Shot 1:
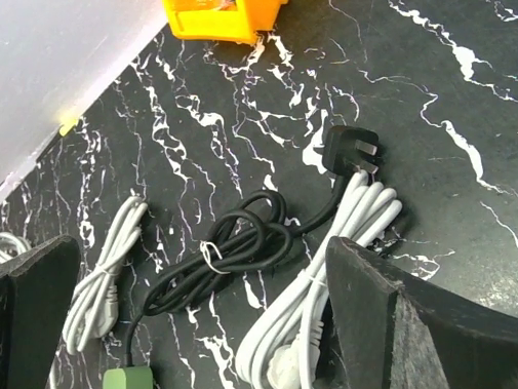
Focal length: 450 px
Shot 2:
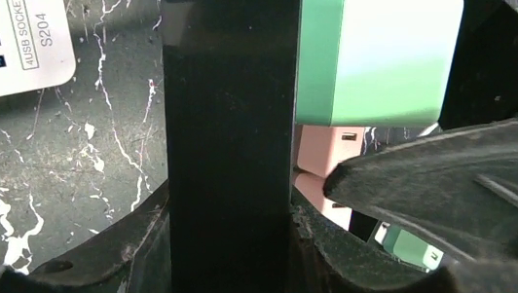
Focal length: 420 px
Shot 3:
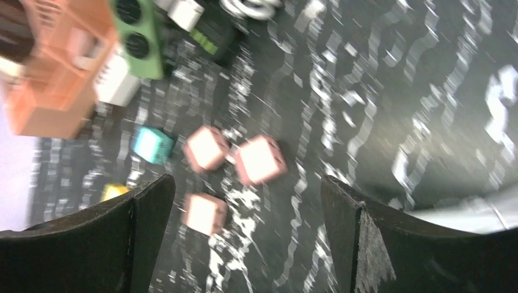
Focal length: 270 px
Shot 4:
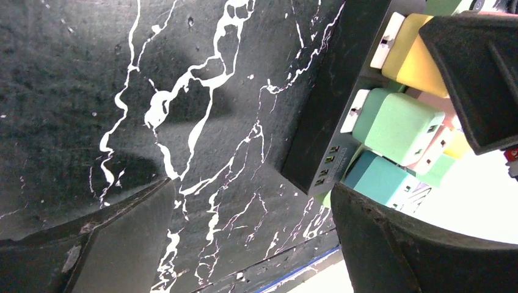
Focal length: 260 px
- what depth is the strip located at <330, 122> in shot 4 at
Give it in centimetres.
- The strip located at <330, 122> in shot 4 is at a depth of 18.7 cm.
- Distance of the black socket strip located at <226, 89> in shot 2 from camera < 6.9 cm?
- no
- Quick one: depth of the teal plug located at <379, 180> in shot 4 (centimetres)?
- The teal plug located at <379, 180> in shot 4 sits 22.8 cm from the camera.
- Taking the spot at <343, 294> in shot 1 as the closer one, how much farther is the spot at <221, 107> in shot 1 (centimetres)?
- Measured from the camera, the spot at <221, 107> in shot 1 sits behind the spot at <343, 294> in shot 1 by 32.6 cm.
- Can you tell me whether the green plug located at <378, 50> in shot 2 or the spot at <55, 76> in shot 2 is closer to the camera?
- Checking the green plug located at <378, 50> in shot 2 against the spot at <55, 76> in shot 2, the one with less depth is the green plug located at <378, 50> in shot 2.
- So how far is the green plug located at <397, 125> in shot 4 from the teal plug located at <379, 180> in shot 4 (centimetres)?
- The teal plug located at <379, 180> in shot 4 lies at a distance from the green plug located at <397, 125> in shot 4 of about 7.3 cm.
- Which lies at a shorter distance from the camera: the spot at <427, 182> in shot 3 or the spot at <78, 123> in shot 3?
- Of the spot at <427, 182> in shot 3 and the spot at <78, 123> in shot 3, the shallower in depth is the spot at <427, 182> in shot 3.
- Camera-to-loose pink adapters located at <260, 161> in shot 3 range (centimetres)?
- As far as I can tell, the loose pink adapters located at <260, 161> in shot 3 is 27.4 cm from the camera.
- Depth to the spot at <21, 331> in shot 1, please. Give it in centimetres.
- The camera is separated from the spot at <21, 331> in shot 1 by 10.3 cm.
